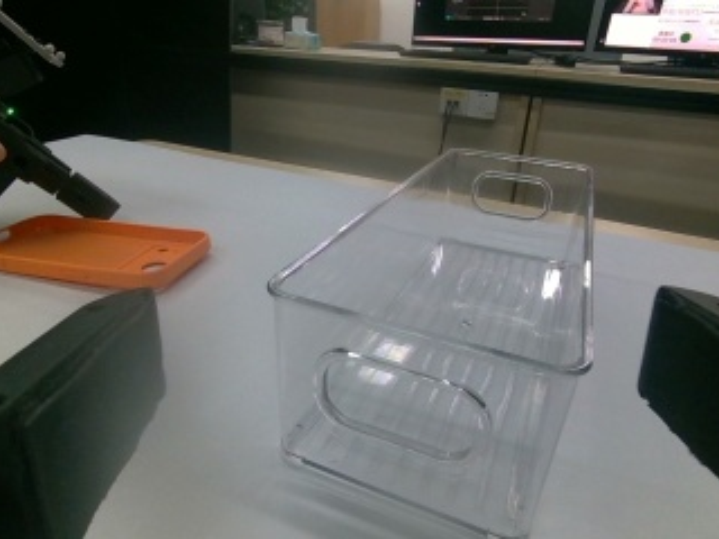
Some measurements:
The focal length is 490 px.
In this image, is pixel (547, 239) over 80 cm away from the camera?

nope

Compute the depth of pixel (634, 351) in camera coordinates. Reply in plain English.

Close to 26.5 cm.

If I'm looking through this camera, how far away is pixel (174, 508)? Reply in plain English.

Depth: 17.0 cm.

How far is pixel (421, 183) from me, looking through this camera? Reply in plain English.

It's about 29.6 cm away.

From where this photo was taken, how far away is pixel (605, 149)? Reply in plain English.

139.4 cm from the camera.

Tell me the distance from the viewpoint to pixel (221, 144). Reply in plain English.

Looks like 148.2 cm.

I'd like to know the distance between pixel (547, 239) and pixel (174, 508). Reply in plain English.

Looks like 32.9 cm.

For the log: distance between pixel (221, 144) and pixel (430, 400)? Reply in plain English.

I get 146.1 cm.

